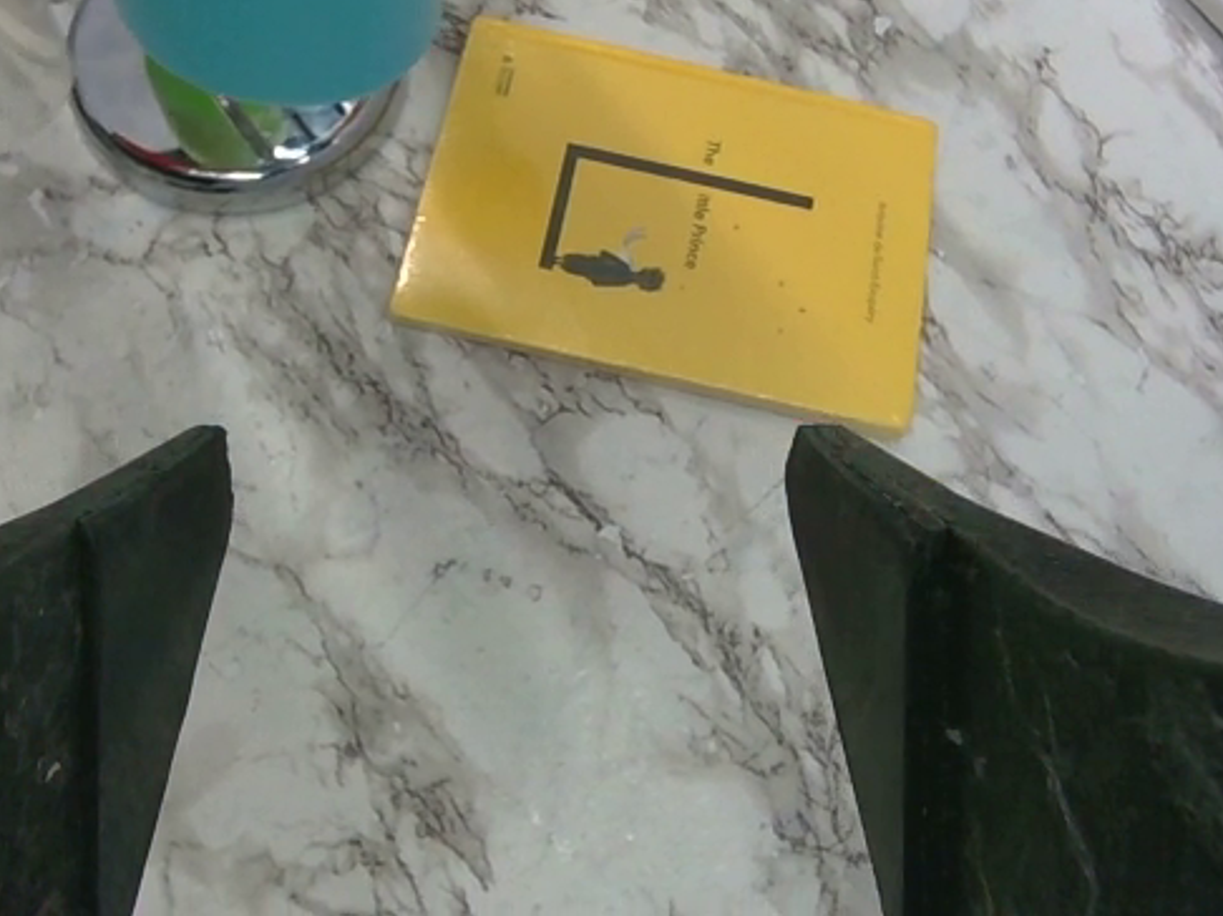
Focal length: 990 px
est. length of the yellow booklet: 21.5 centimeters
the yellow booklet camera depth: 42.0 centimeters
